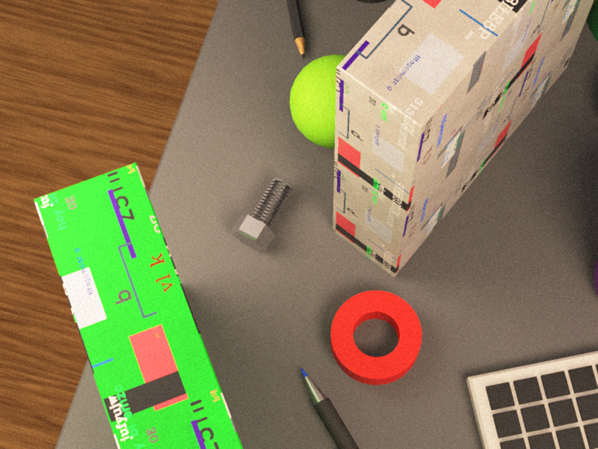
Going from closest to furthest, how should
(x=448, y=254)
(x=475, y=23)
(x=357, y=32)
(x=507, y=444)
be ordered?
1. (x=475, y=23)
2. (x=507, y=444)
3. (x=448, y=254)
4. (x=357, y=32)

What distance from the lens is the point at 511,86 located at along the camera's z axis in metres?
0.778

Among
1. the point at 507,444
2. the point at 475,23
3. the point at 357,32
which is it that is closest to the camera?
the point at 475,23

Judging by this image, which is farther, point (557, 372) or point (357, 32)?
point (357, 32)

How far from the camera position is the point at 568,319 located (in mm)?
863

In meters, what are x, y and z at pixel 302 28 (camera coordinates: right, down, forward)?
(0.003, -0.147, 0.935)

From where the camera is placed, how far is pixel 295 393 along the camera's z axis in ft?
2.786

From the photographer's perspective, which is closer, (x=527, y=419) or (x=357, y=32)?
(x=527, y=419)

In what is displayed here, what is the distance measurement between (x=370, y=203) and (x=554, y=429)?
198 millimetres

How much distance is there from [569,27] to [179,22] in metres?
0.998

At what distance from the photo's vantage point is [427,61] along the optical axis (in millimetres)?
643

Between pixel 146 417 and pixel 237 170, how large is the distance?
0.318 meters

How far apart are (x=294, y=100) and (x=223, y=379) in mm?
200

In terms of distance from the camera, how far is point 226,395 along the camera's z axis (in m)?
0.849

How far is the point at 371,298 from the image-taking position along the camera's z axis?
851 millimetres

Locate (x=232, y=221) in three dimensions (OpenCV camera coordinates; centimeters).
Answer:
(-4.7, -0.2, 89.1)

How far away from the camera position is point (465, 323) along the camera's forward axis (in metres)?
0.863

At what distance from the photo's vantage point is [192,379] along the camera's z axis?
624mm

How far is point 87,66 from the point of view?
1.721m

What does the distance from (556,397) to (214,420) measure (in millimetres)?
303

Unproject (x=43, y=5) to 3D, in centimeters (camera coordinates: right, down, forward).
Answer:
(-36.0, -30.8, 175.4)

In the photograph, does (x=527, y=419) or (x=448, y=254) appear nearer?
(x=527, y=419)

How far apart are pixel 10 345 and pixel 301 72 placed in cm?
84.5
